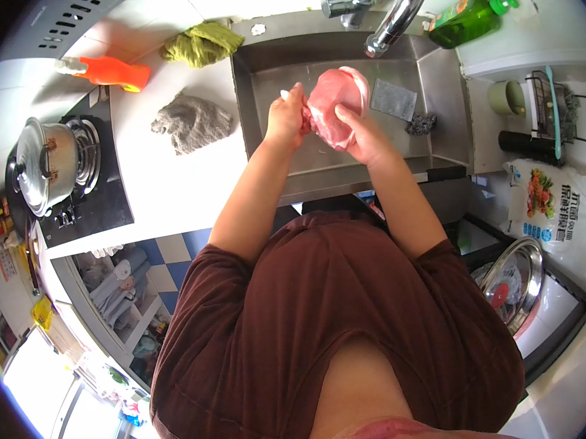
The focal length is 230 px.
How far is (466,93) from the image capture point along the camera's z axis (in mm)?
392

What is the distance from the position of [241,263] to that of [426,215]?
304 millimetres

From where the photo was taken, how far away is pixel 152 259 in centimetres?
133.8

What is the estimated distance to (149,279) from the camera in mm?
1396

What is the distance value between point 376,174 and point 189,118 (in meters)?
0.380

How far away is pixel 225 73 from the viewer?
15.20 inches

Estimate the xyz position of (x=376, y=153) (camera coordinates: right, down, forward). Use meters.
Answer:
(0.133, -0.107, 0.337)

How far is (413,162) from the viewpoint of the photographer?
0.724 metres

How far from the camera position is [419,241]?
321 mm

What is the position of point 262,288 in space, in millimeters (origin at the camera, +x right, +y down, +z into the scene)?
(-34, 76, 239)

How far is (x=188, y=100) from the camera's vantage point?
15.09 inches

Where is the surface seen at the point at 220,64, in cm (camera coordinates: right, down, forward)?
(-16.1, -32.6, 37.8)

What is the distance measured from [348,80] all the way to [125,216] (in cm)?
61.5

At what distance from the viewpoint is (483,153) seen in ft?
1.424

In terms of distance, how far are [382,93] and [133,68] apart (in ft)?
2.249

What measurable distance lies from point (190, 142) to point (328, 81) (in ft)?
0.968

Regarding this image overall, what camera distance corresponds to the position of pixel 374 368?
16.0 centimetres
